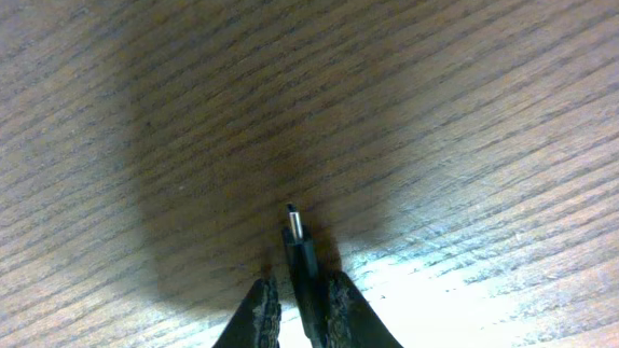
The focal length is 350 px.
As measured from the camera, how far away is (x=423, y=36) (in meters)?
0.081

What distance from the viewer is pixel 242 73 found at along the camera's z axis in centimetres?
8.1

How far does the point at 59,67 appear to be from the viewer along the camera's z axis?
0.263 feet

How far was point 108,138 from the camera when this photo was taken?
3.32 inches

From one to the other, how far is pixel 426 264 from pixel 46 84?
0.346ft

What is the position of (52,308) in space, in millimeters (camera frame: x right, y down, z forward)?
(-74, 39, 95)

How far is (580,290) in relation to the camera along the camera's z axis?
9.7 cm

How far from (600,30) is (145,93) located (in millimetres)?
105

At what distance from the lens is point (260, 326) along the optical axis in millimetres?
75

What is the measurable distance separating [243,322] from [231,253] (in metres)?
0.023

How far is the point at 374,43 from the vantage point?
8.1cm

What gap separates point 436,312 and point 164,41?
99mm

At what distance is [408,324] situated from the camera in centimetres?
9.8

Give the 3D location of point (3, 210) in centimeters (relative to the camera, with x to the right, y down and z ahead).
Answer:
(-8.1, 1.0, 8.8)

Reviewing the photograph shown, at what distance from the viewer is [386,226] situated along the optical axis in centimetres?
9.1

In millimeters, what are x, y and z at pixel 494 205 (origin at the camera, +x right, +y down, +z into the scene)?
(47, 8, 90)

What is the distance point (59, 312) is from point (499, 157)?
0.415ft

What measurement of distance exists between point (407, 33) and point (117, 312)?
4.17 inches
